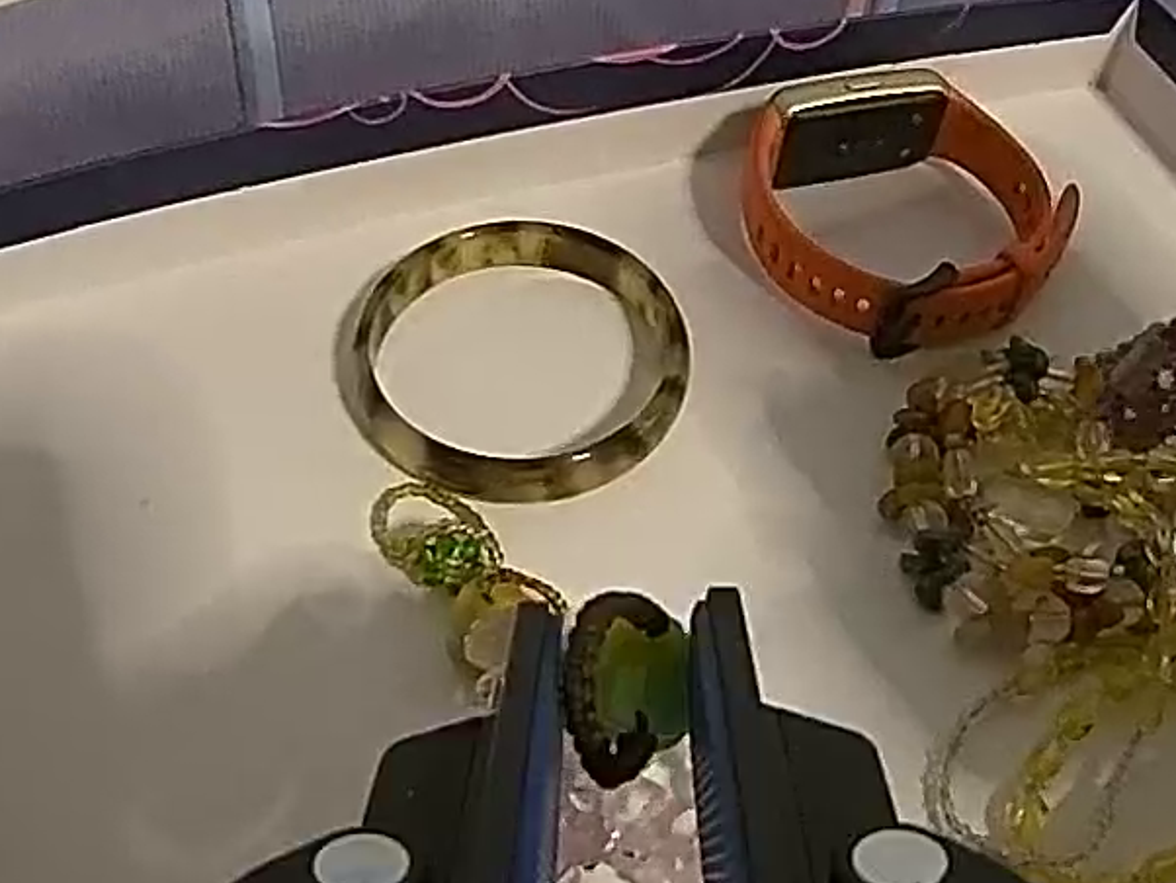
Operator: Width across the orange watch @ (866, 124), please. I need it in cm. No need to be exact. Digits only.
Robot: 7
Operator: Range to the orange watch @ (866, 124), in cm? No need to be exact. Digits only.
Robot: 25
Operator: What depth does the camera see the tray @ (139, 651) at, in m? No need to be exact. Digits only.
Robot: 0.18
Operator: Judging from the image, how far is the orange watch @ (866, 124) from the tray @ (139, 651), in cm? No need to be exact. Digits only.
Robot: 18
